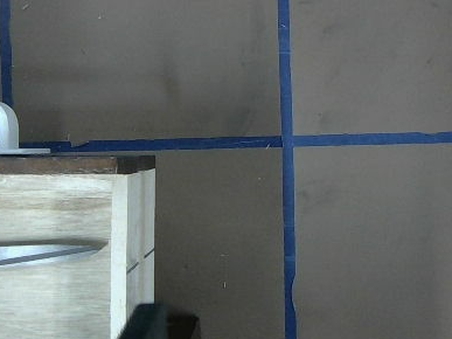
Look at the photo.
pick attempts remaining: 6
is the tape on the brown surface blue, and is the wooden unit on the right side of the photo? tape is blue, but the unit is on the left
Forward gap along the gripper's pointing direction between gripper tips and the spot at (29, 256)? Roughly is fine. 7in.
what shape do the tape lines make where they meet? a cross
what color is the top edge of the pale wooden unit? dark brown
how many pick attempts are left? 6 attempts
